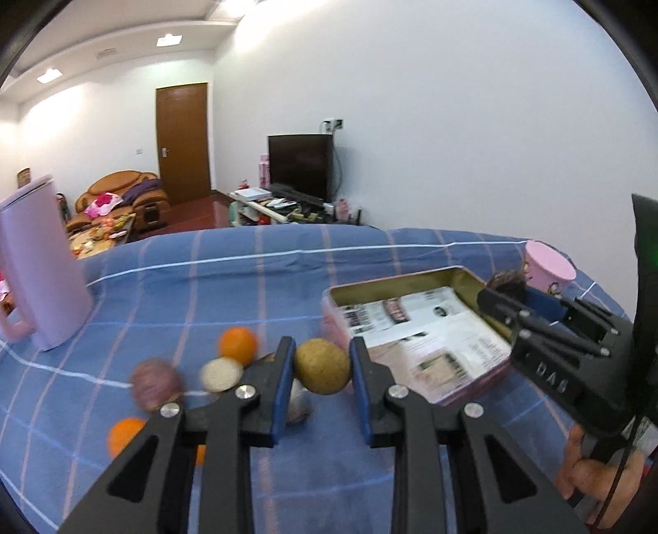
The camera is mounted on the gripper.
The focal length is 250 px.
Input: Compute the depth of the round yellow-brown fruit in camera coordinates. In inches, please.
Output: 4.0
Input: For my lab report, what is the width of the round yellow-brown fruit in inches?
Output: 1.1
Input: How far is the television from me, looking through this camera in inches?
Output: 63.1
